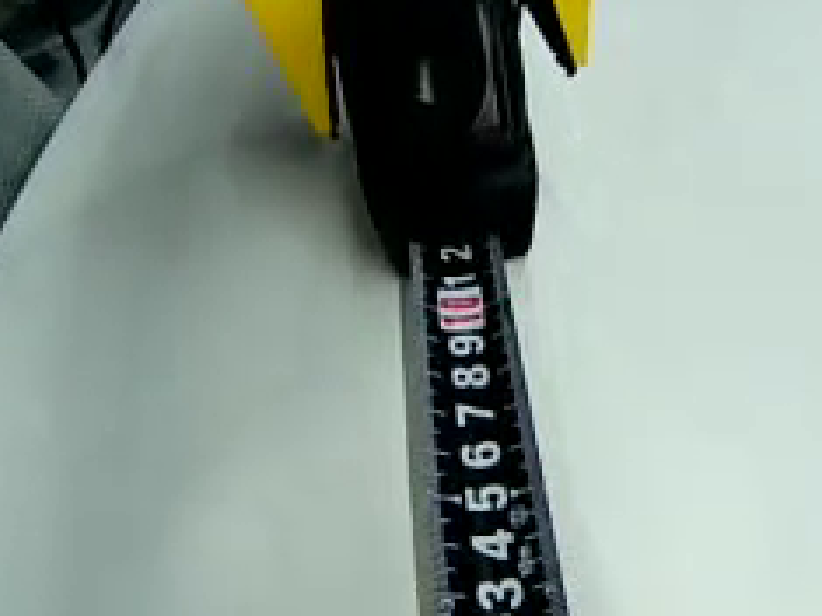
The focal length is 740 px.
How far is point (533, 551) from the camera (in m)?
0.130
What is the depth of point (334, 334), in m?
0.183
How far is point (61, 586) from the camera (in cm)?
13.9
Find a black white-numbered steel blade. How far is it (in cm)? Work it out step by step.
Position in the image: (480, 491)
Opposite edges: (420, 517), (545, 497)
Size in the image = sqrt((545 - 420)^2 + (517 - 497)^2) = 127 px
Real size: about 2.4 cm
Distance from the camera = focal length * real size / size in the image = 740 * 2.4 / 127 = 14.0 cm
